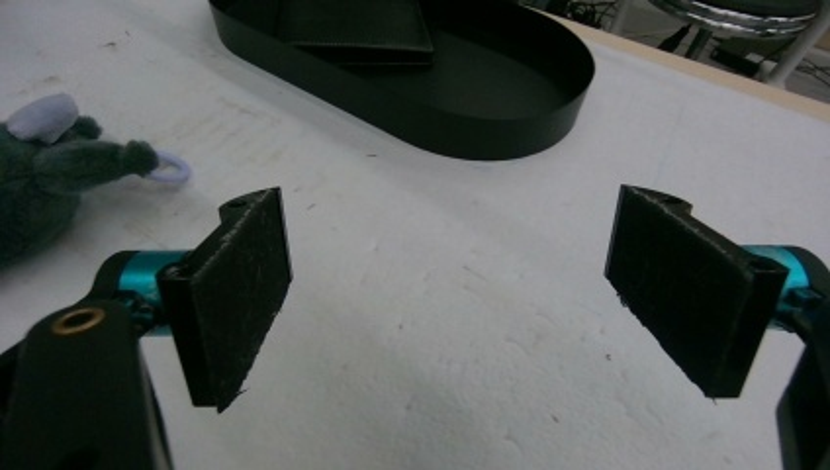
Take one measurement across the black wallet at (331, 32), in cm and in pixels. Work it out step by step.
Real size ≈ 10.9 cm
Endpoints: (276, 32), (427, 32)
Size in pixels = 427 - 276 = 151 px
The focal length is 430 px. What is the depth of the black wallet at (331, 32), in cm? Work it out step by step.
Distance from the camera = focal length * real size / size in pixels = 430 * 10.9 / 151 = 31.0 cm
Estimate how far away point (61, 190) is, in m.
0.169
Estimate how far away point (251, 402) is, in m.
0.156
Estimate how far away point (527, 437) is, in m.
0.154
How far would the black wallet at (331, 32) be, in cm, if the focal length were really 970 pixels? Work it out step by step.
Distance from the camera = focal length * real size / size in pixels = 970 * 10.9 / 151 = 70.0 cm
